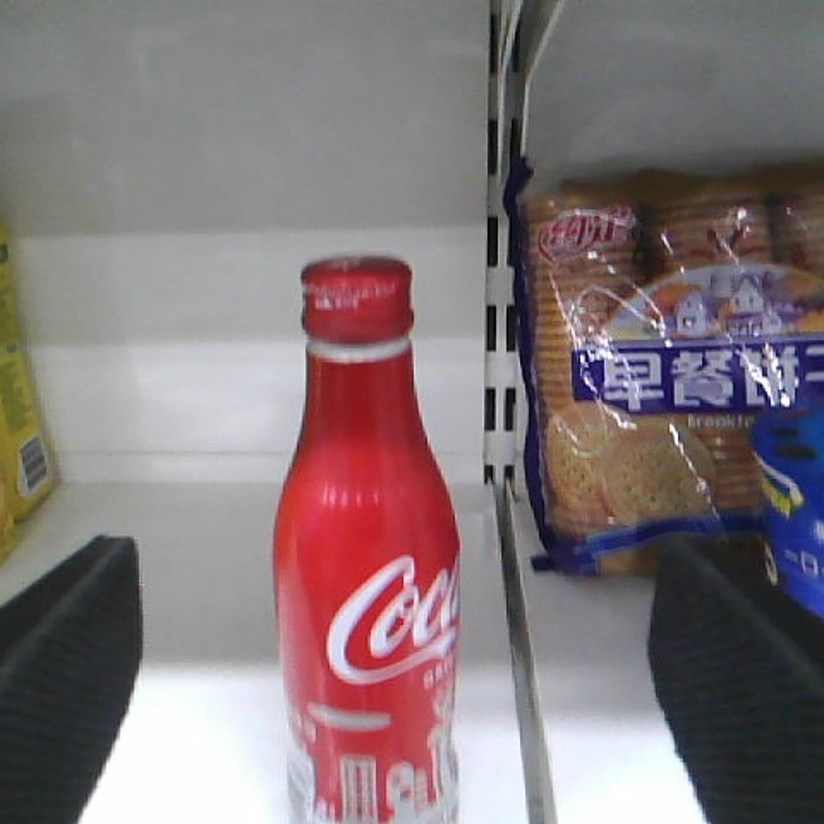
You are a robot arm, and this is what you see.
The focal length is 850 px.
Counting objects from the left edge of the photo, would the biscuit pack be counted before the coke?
no

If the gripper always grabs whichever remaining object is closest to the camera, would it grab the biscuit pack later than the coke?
yes

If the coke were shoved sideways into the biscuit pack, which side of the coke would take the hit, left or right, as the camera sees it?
right

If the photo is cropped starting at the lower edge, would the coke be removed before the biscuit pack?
yes

